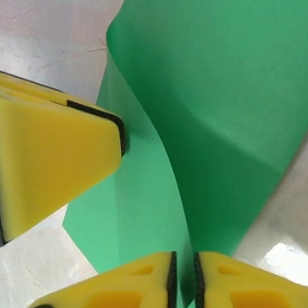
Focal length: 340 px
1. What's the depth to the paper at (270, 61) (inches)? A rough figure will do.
4 in
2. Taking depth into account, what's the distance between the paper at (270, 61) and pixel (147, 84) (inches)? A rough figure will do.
2 in
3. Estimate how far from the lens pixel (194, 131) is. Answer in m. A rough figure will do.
0.12 m
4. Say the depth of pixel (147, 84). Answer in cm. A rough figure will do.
14 cm
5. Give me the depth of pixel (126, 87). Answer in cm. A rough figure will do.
15 cm
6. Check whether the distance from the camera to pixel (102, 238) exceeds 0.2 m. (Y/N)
N
